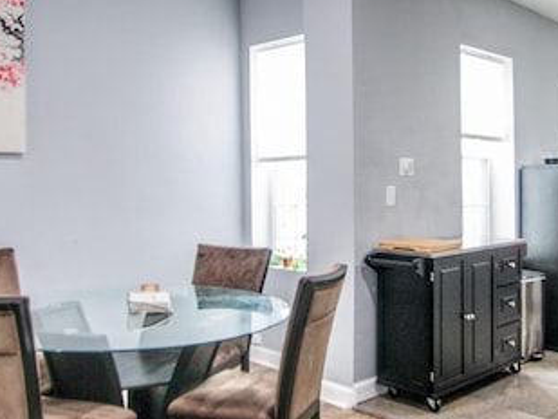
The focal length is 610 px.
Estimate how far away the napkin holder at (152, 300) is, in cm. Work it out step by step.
Endpoints: (127, 302), (172, 302)
Actual span ≈ 19.4 cm
Span in pixels = 172 - 127 = 45 px
Distance from the camera = focal length * actual span / span in pixels = 610 * 19.4 / 45 = 263.0 cm
